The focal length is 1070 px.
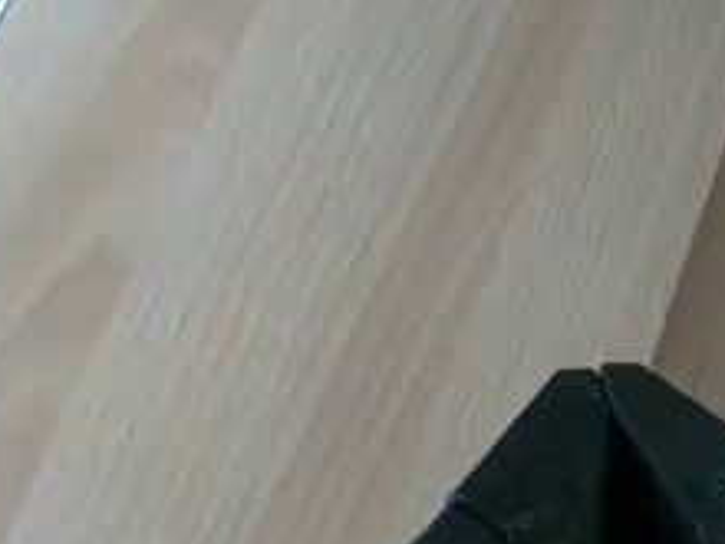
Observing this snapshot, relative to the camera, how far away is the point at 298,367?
24.6 centimetres

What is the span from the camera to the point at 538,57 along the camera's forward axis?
0.251 metres

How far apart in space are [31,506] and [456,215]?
0.117 metres

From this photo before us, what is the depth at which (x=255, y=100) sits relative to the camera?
27.0cm

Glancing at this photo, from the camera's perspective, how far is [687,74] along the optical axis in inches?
9.42

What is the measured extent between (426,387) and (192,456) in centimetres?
5.5

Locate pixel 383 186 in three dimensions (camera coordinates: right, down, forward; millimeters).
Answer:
(6, -20, 253)

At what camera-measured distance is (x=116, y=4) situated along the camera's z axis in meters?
0.291

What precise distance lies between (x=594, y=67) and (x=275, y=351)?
0.326 ft

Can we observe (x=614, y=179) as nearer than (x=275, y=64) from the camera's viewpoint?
Yes

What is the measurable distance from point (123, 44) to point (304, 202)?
71 mm

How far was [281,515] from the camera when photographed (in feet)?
0.779

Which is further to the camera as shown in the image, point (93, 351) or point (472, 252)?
point (93, 351)

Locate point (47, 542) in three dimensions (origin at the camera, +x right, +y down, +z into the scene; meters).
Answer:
(-0.070, 0.060, 0.252)

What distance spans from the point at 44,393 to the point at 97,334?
18mm

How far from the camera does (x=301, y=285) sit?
25.2 centimetres

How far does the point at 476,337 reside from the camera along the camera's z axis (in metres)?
0.236

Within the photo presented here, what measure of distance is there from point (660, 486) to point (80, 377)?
0.670 ft

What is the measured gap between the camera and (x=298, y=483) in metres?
0.238

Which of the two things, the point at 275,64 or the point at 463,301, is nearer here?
the point at 463,301

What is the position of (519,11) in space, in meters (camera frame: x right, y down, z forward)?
(0.039, -0.064, 0.257)
